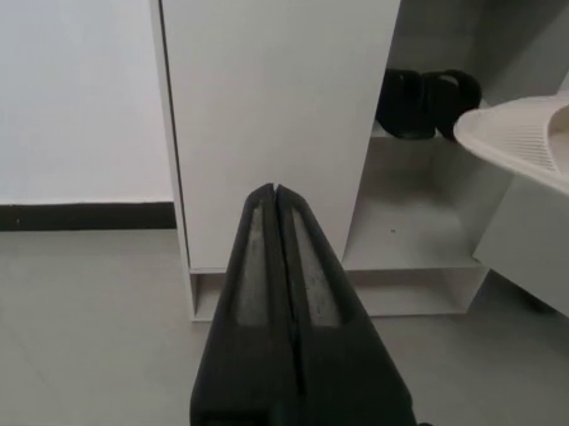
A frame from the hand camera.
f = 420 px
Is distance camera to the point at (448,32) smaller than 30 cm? No
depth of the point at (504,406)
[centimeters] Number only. 68.2
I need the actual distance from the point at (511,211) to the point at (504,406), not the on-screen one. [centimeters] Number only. 31.2
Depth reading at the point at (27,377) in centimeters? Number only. 62.7
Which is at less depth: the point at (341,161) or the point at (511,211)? point at (341,161)
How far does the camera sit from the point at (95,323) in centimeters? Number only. 70.9
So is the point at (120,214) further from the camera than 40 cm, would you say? Yes
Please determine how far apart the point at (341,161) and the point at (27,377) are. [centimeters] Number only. 59.2
